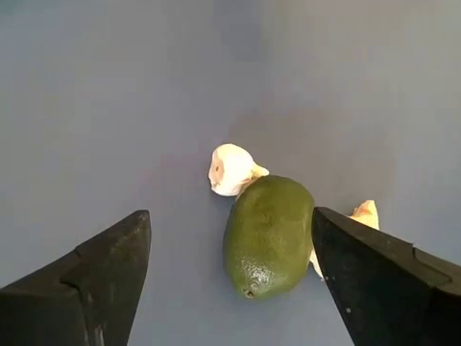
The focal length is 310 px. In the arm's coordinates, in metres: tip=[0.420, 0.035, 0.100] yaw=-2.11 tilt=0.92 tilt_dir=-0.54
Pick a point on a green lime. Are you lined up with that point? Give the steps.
Green lime: pixel (267, 235)
Where the gripper would land, going straight down: (215, 285)
Offset right in the image ≈ 0.024 m
Offset up in the image ≈ 0.014 m
Image right, in the arm's axes = (cos(yaw), sin(yaw)) = (cos(-2.11), sin(-2.11)) = (-0.513, -0.858)
Image up, in the arm's axes = (-sin(yaw), cos(yaw)) = (0.858, -0.513)
Move = offset right × image right + offset up × image up = 0.024 × (-0.513, -0.858) + 0.014 × (0.858, -0.513) = (0.000, -0.028) m
New position = tip + move = (0.420, 0.035) + (0.000, -0.028) = (0.420, 0.007) m
Length of the move = √(0.000² + (-0.028)²) = 0.028 m
Lined up (within 0.02 m)? 0.028 ≥ 0.02, so no
